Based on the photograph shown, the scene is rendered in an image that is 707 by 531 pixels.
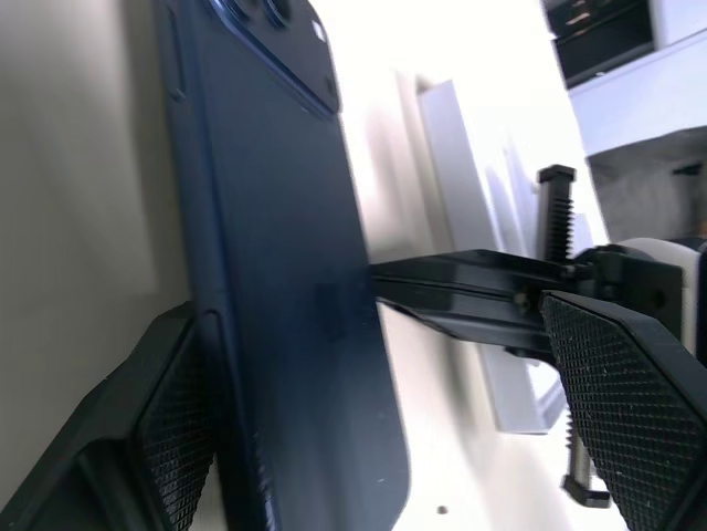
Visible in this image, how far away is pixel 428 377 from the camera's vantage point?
17.6cm

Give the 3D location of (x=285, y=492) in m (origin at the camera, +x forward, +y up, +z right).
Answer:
(0.079, -0.041, -0.013)

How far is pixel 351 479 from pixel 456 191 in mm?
152

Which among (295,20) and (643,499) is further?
(295,20)

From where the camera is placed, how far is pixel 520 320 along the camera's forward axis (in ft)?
0.47

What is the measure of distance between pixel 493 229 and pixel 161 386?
0.18 m

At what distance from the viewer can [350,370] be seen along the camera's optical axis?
11.4 cm

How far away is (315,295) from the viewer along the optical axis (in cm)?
10.5

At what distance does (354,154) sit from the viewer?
16.8 cm

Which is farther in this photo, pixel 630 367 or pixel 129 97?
pixel 129 97

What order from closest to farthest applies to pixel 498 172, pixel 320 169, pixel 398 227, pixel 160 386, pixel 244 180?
pixel 160 386
pixel 244 180
pixel 320 169
pixel 398 227
pixel 498 172

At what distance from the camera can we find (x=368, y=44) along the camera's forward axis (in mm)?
196

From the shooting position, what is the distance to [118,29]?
10.1 centimetres

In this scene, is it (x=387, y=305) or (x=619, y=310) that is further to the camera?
(x=387, y=305)

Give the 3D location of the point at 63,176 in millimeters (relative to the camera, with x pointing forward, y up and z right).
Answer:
(85, 18, -58)

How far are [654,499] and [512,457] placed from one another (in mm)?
175

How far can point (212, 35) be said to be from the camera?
0.09 m

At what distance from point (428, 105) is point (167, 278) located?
0.551 feet

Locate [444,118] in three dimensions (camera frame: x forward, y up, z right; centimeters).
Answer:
(21.5, 7.4, 4.4)

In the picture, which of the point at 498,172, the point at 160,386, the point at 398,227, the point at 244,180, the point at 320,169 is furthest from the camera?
the point at 498,172

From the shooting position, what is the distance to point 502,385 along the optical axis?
20.9 centimetres

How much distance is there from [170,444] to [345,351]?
0.06m

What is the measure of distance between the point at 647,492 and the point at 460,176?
0.554 ft
